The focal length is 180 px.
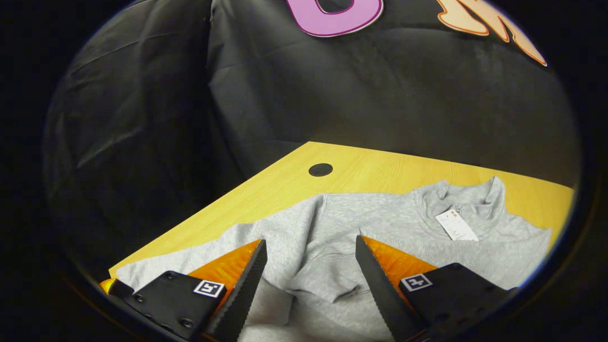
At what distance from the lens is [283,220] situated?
28.1cm

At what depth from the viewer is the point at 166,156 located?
0.599 meters

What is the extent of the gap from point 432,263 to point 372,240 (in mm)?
116

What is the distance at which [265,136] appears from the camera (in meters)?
0.692

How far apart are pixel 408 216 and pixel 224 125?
0.733 meters

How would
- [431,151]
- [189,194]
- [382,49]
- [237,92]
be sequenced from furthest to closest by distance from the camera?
[189,194] → [237,92] → [431,151] → [382,49]

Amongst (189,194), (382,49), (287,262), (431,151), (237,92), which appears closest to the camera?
(287,262)

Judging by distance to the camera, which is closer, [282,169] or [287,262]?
[287,262]

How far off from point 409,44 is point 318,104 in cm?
32.9

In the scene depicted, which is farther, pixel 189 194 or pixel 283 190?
pixel 189 194

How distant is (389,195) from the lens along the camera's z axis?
0.933ft

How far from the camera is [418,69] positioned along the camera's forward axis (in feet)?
0.897

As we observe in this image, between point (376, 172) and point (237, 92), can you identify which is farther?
point (237, 92)

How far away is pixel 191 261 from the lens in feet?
0.706

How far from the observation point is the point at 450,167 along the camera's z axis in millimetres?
327

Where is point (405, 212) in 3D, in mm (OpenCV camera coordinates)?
(156, 75, 240)

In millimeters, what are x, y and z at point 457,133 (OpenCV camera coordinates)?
(359, -94, 298)

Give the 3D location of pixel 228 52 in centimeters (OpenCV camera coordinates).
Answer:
(-30.3, -51.6, 50.6)

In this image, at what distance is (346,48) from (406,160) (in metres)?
0.356

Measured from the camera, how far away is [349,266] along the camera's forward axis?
6.99 inches

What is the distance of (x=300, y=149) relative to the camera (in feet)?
1.921

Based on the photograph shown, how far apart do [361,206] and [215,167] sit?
709mm

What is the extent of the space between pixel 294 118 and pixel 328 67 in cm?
23.2
